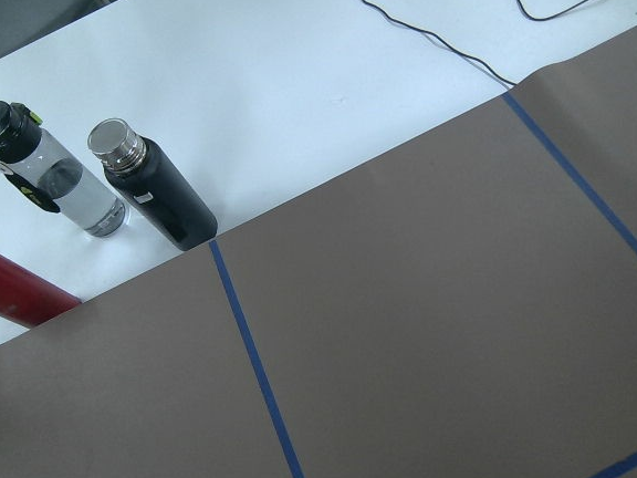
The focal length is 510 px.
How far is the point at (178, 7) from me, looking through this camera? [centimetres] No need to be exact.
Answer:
100
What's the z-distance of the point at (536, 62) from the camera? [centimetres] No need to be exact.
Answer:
77
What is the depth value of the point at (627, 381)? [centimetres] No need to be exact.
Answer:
46
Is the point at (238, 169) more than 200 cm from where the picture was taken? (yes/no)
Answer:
no
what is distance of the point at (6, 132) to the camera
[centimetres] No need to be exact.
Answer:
61
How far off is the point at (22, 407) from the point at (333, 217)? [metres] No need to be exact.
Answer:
0.41
